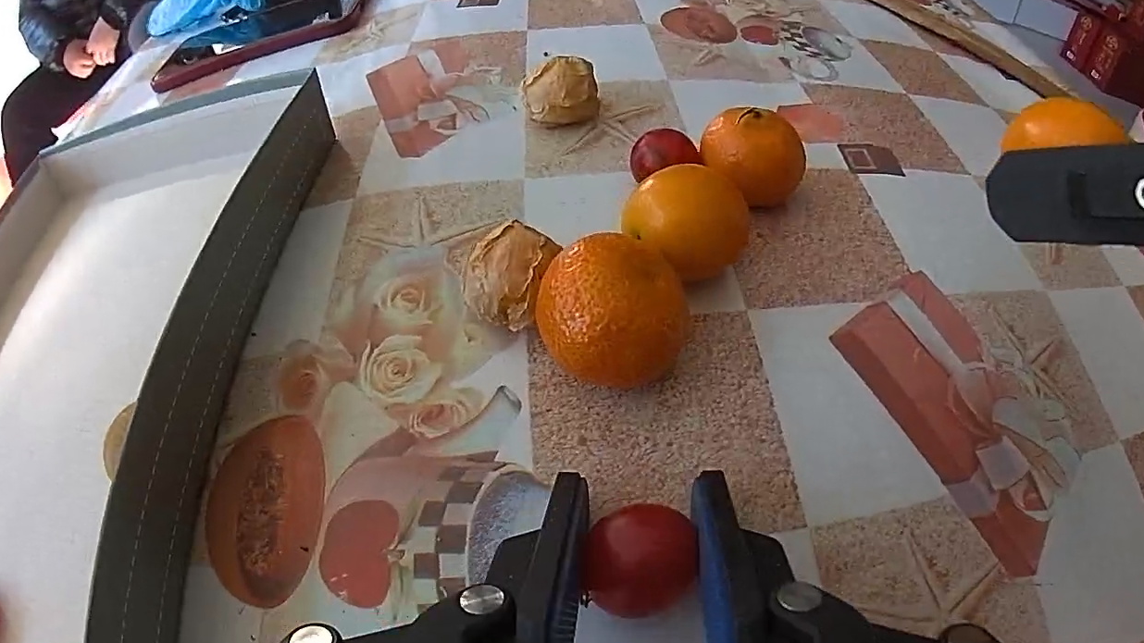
If the red tomato at (638, 550) and the small red fruit at (658, 149) swapped places, would the red tomato at (638, 550) end up farther from the camera than it is now? Answer in JSON.
Answer:
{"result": "yes"}
Scanning upward from the bottom edge of the image, which of the small red fruit at (658, 149) or the red tomato at (638, 550) do you hit first? Answer in JSON.
Answer:
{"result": "the red tomato"}
